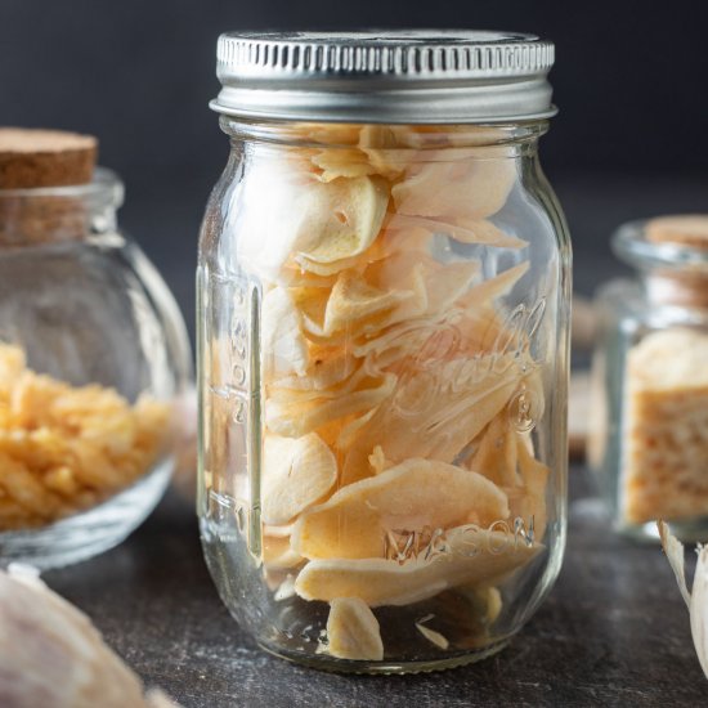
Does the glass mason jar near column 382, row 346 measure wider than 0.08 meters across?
nope
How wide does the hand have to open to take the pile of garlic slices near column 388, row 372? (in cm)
approx. 3.9 centimeters
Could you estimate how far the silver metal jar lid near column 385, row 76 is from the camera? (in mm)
approx. 300 millimeters
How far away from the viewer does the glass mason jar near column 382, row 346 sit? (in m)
approx. 0.309 meters
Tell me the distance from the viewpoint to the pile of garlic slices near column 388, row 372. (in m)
approx. 0.310 meters
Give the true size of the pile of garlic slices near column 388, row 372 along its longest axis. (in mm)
approx. 75 millimeters
